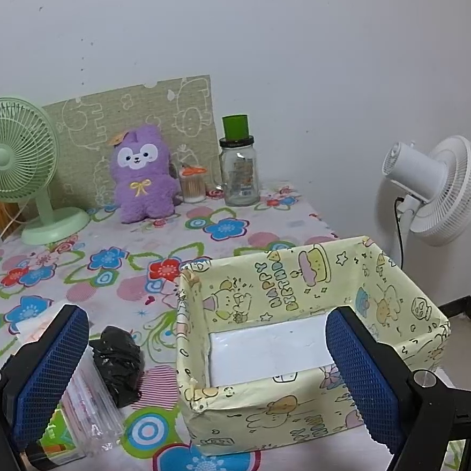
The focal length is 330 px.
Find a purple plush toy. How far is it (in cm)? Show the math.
Position in the image: (144, 192)
Opposite edges: (112, 178), (168, 169)
Span in pixels = sqrt((168 - 112)**2 + (178 - 169)**2) = 57 px
Physical span ~ 12.4 cm
Depth = focal length * physical span / span in pixels = 330 * 12.4 / 57 = 71.8 cm
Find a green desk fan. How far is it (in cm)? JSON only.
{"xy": [8, 139], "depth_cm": 52.3}
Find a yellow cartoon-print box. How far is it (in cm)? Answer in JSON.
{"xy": [258, 289], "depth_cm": 31.9}
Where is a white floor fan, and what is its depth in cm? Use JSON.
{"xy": [445, 182], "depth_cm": 62.7}
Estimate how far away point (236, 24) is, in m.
0.671
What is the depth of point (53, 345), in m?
0.085
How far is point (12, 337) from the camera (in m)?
0.373
